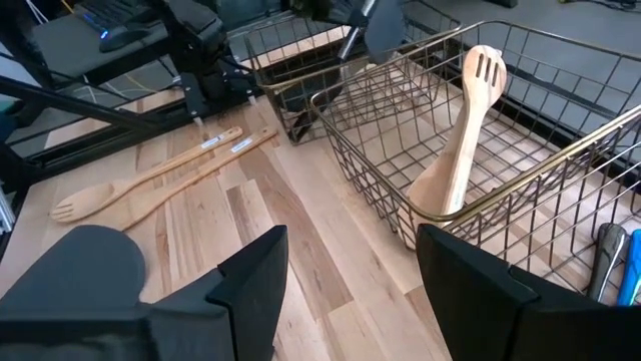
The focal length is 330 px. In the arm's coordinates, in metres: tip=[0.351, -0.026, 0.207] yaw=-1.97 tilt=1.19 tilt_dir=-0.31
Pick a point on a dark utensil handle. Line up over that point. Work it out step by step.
Dark utensil handle: at (613, 235)
Where the gripper would land: below the image
Gap right in the image ≈ 0.216 m
Gap up in the image ≈ 0.119 m
Image right, in the arm's axes = (cos(yaw), sin(yaw)) = (cos(-1.97), sin(-1.97)) = (-0.389, -0.921)
Image up, in the arm's axes = (-sin(yaw), cos(yaw)) = (0.921, -0.389)
Move = gap right × image right + gap up × image up = 0.216 × (-0.389, -0.921) + 0.119 × (0.921, -0.389) = (0.026, -0.245) m
Target = tip + move = (0.351, -0.026) + (0.026, -0.245) = (0.377, -0.271) m
Distance to move = √(0.026² + (-0.245)²) = 0.246 m
Lined up before the move (within 0.02 m)? 0.246 ≥ 0.02, so no
